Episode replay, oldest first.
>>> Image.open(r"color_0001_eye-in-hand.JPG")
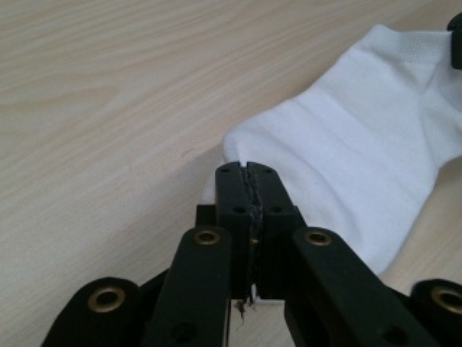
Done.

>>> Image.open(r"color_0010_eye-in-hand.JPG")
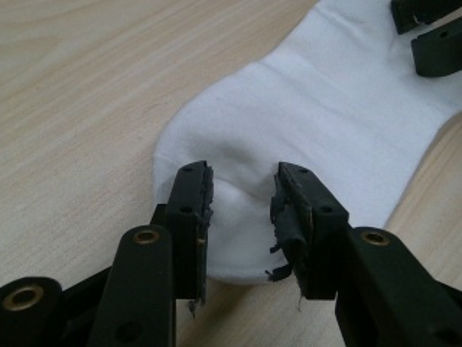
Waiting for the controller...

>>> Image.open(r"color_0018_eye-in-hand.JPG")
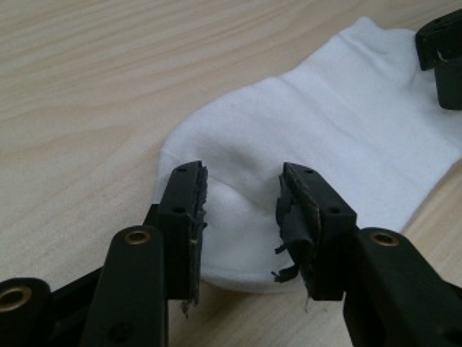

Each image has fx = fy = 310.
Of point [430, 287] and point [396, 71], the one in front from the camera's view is point [430, 287].
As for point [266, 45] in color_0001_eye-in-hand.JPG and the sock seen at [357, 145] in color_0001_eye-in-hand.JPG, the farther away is point [266, 45] in color_0001_eye-in-hand.JPG.
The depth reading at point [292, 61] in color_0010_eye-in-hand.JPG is 149 mm.
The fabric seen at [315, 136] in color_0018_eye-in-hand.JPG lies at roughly 129 mm from the camera.
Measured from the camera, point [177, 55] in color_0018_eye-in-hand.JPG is 157 mm away.
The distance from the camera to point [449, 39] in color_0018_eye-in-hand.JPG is 167 mm.
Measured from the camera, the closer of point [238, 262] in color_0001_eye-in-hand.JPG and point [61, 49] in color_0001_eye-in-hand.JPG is point [238, 262] in color_0001_eye-in-hand.JPG.
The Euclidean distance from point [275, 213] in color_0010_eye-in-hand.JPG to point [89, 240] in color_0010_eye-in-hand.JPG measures 64 mm.
